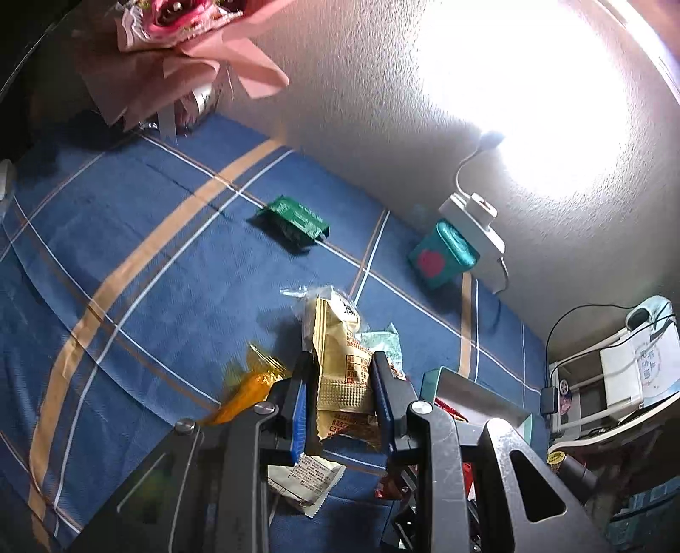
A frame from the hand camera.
1. What's the depth to pixel <220, 117>? [inches] Digits only.
14.4
2. How far off is pixel <287, 463> from whoever took this picture? [inches] Digits only.
2.6
3. What's the length of the vector from pixel <496, 253> to pixel <146, 298>? [inches] Digits only.
17.5
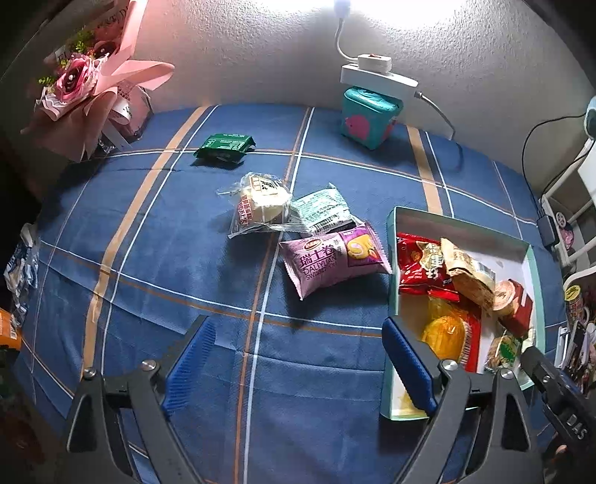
4. What's the depth to pixel <254, 66>? [inches] Digits only.
12.2
5. How far off is pixel <456, 420> from whoever took this picture? [inches] Digits only.
1.7
6. What's the length of the vector from pixel <264, 326> to pixel <364, 342>? [inches] Digits only.
4.1
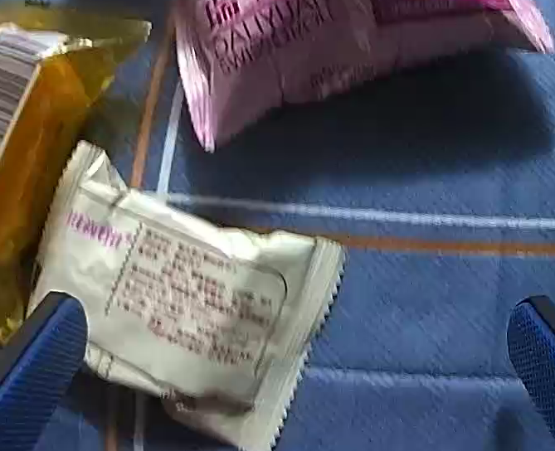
7. What's the depth to pixel <401, 234>? [inches] Digits only.
5.6
8. How far off is pixel <53, 340> from whoever took this picture? [inches] Digits only.
3.9
9. What's the length of the vector from pixel <393, 421> to pixel <53, 340>? [inches] Digits only.
3.6
